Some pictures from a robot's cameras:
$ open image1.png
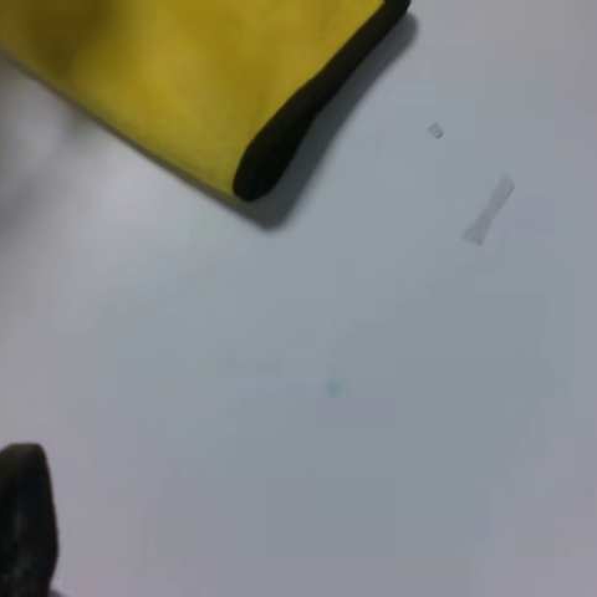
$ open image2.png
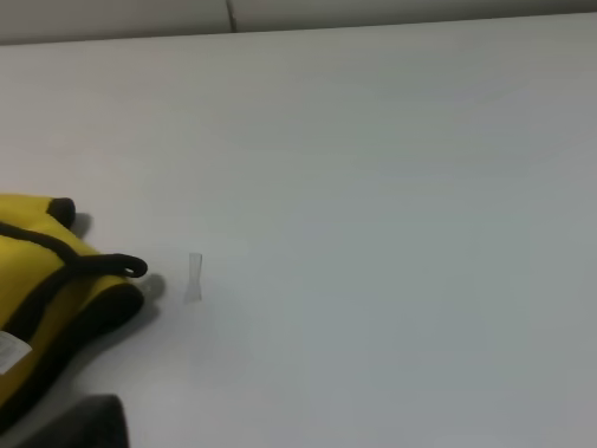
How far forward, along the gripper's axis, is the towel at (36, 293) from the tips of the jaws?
25.5 cm
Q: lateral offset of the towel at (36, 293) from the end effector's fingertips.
17.8 cm to the left
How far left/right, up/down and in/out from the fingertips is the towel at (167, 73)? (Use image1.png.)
7.1 cm to the left, 2.9 cm up, 30.9 cm forward
